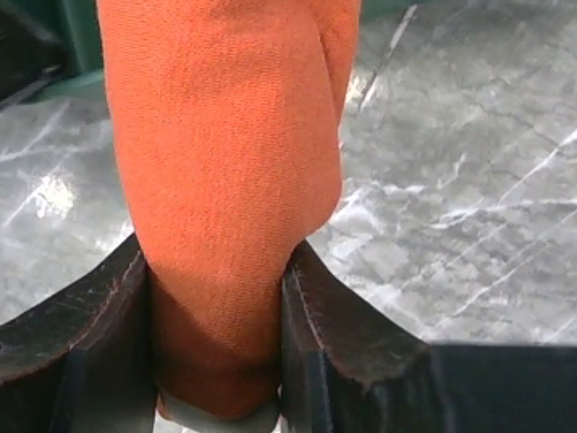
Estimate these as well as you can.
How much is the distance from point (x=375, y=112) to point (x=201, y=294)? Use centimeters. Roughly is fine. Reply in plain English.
~21 centimetres
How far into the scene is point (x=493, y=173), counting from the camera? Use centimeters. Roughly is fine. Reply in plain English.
Its depth is about 30 centimetres.
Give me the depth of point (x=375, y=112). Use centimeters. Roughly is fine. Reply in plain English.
I'd say 31 centimetres.
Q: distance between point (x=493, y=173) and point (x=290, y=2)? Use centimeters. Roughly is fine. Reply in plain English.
It comes to 22 centimetres.
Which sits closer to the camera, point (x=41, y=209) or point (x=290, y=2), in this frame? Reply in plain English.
Point (x=290, y=2) is closer.
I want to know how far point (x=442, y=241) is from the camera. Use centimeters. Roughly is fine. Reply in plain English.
It's roughly 31 centimetres from the lens.
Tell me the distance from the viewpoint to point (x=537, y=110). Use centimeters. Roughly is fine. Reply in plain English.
Point (x=537, y=110) sits about 30 centimetres away.
